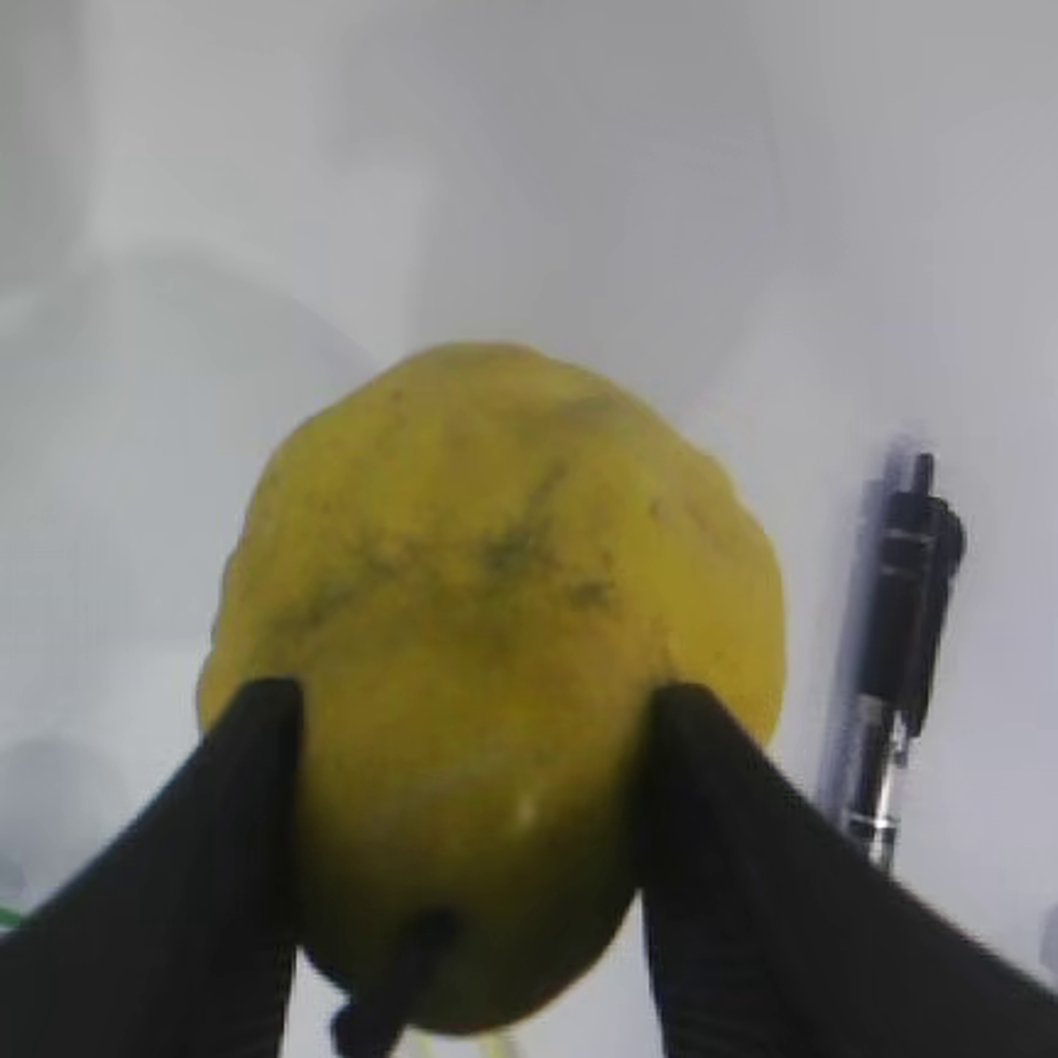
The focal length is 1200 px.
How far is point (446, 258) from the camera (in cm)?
25.1
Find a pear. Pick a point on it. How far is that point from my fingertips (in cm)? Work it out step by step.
Where the fingertips would meet: at (475, 772), depth: about 12.0 cm
Pear: at (488, 618), depth: about 10.9 cm
Ahead = object depth - fingertip depth = 10.9 - 12.0 = -1.1 cm
Right of the fingertips: about 0.1 cm
Down from the fingertips: about -1.7 cm
Total distance = sqrt(ahead^2 + right^2 + down^2) = sqrt((-1.1)^2 + 0.1^2 + (-1.7)^2) = 2.0 cm
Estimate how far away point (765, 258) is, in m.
0.25
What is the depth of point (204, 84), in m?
0.25
